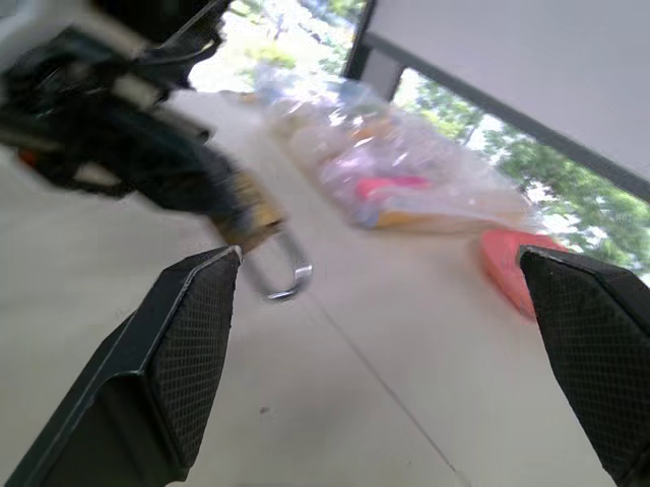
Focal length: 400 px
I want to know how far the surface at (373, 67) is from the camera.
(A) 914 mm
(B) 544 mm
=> (A)
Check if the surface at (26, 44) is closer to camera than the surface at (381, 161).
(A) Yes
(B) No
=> (A)
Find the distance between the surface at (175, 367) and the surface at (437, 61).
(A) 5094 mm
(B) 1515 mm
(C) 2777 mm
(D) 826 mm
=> (D)
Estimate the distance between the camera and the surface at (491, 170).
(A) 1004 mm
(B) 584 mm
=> (B)
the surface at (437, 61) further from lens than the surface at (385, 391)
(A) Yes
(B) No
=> (A)
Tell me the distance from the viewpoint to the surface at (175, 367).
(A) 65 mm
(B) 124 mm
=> (A)
